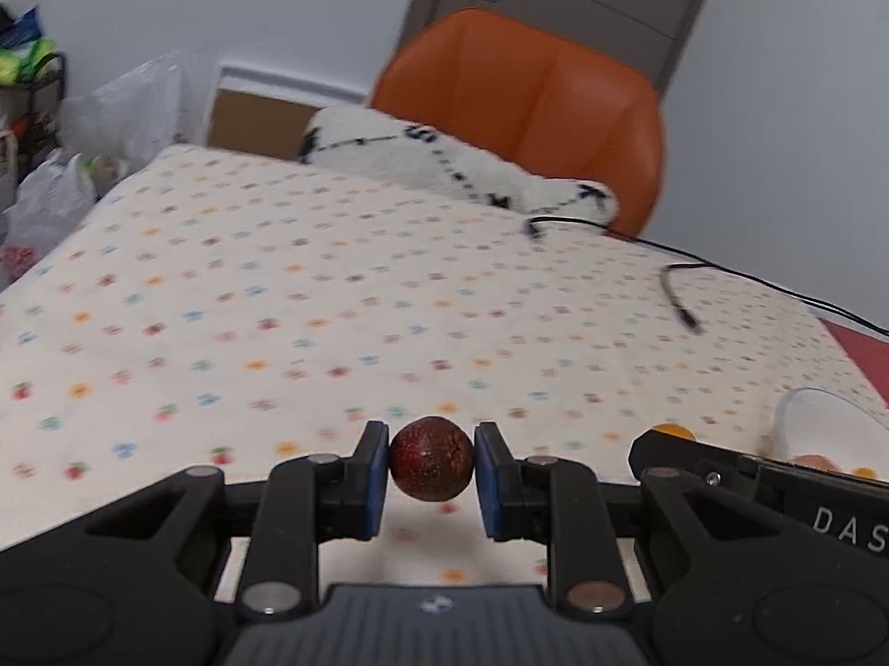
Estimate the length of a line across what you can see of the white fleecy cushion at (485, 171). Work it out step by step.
Actual size ~ 47.8 cm
Endpoints: (307, 129), (616, 202)
Apparent size = sqrt((616 - 307)**2 + (202 - 129)**2) = 318 px
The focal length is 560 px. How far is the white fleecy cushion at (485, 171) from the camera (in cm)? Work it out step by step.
Depth = focal length * actual size / apparent size = 560 * 47.8 / 318 = 84.2 cm
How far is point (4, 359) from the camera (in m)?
0.182
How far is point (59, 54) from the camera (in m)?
1.231
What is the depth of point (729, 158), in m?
1.360
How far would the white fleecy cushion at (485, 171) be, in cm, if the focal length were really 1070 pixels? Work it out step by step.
Depth = focal length * actual size / apparent size = 1070 * 47.8 / 318 = 160.8 cm
